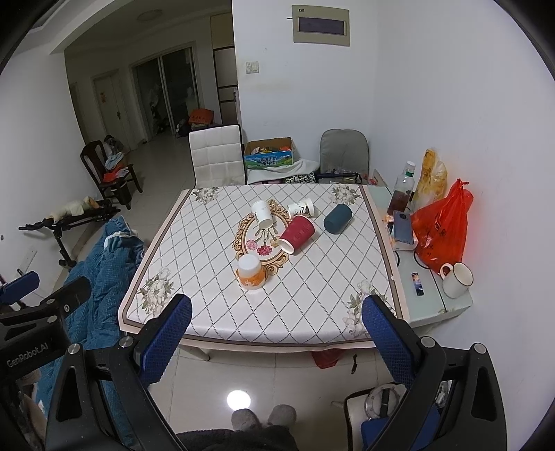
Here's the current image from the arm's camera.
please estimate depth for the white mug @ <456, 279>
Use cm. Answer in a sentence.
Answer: The camera sees the white mug @ <456, 279> at a depth of 48.7 centimeters.
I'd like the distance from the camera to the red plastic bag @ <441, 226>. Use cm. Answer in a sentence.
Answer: Seen from the camera, the red plastic bag @ <441, 226> lies at a depth of 55.9 centimeters.
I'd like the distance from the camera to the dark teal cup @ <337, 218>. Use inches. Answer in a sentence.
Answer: The dark teal cup @ <337, 218> appears at a camera distance of 29.0 inches.
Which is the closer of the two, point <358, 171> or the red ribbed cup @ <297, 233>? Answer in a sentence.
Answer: In the comparison between point <358, 171> and the red ribbed cup @ <297, 233>, the closer to the camera is the red ribbed cup @ <297, 233>.
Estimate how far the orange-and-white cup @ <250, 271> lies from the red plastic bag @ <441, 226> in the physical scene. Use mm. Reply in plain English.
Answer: Straight-line distance, the red plastic bag @ <441, 226> to the orange-and-white cup @ <250, 271>: 633 millimeters.
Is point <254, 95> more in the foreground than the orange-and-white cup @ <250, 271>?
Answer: Nope
